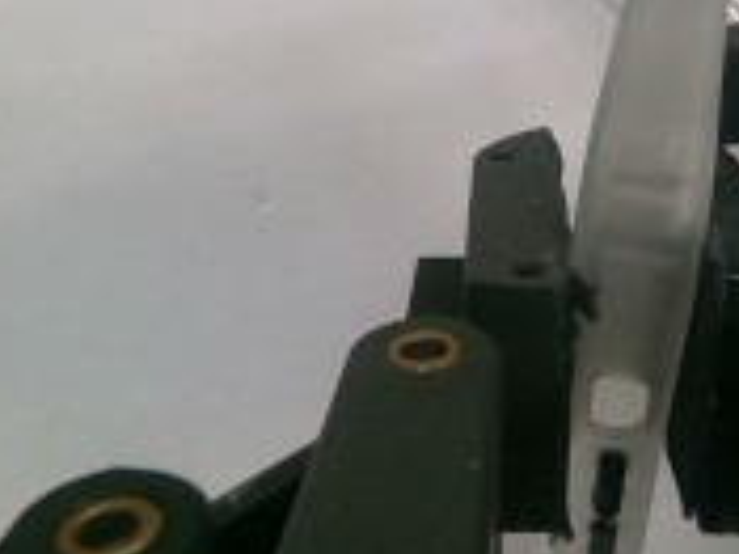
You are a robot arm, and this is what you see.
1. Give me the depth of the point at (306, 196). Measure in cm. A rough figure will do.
26 centimetres.
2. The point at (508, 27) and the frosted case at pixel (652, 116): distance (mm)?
246 millimetres.
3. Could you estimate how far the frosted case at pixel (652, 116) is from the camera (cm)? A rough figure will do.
8 centimetres.
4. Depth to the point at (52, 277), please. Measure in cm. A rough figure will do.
23 centimetres.
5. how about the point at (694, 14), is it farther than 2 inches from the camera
Yes.
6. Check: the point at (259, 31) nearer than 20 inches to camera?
Yes.
